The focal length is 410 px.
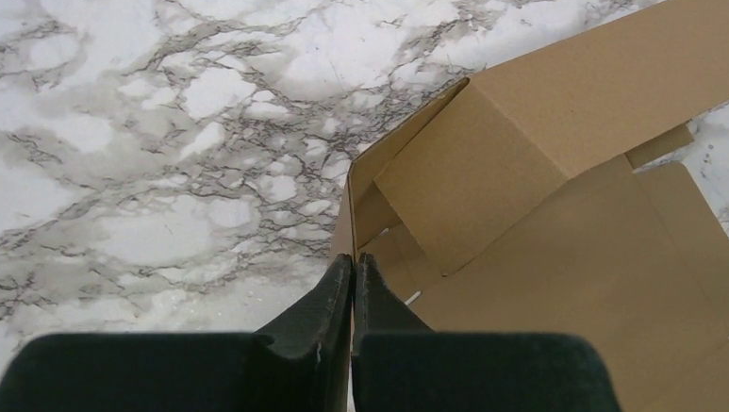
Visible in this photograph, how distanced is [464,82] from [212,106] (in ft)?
0.781

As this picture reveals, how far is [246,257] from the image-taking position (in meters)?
0.318

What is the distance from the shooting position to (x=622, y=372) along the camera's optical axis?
349mm

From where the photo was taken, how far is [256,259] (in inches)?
12.54

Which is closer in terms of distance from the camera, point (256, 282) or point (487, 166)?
point (487, 166)

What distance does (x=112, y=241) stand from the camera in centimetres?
30.4

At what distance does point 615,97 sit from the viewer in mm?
169

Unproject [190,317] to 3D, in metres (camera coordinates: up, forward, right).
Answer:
(-0.082, 0.302, -0.128)

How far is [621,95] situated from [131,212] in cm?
32.2

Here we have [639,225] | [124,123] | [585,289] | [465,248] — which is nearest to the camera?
[465,248]

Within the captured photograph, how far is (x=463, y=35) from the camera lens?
0.395m

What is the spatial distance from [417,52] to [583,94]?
23.8cm

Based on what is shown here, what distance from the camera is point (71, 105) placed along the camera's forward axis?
0.320 m

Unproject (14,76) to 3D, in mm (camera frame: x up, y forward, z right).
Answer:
(98, 317, -266)

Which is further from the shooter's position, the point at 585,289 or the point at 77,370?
the point at 585,289

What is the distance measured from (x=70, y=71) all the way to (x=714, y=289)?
0.604 metres

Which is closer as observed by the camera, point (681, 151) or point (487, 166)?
point (487, 166)

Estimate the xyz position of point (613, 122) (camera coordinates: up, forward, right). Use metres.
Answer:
(0.034, 0.163, 0.102)

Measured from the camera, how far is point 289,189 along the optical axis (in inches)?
13.16

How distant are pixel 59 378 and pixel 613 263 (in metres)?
0.424

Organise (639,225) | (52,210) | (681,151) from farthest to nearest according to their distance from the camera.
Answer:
(681,151)
(639,225)
(52,210)

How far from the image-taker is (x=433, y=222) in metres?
0.179
